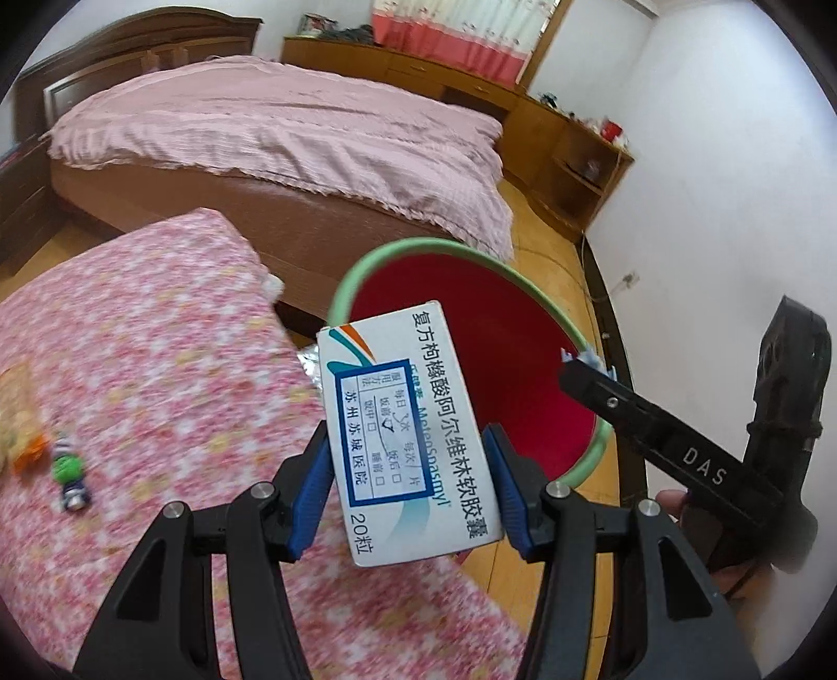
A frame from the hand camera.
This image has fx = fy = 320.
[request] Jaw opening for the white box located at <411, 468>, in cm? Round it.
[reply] 5 cm.
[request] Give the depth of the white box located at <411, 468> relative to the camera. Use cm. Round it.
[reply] 10 cm.
